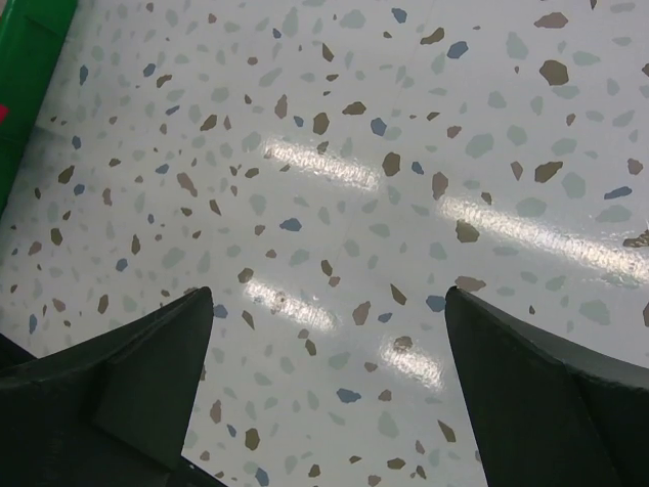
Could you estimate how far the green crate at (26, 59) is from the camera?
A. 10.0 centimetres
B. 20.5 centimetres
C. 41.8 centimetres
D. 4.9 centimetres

C

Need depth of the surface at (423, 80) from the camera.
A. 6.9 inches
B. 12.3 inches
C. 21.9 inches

B

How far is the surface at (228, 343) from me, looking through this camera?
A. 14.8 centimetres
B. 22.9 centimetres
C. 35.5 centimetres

C

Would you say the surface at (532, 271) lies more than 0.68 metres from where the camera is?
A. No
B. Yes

A

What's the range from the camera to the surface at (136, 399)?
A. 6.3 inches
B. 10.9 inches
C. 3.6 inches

C

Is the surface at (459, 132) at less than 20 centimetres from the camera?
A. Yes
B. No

B

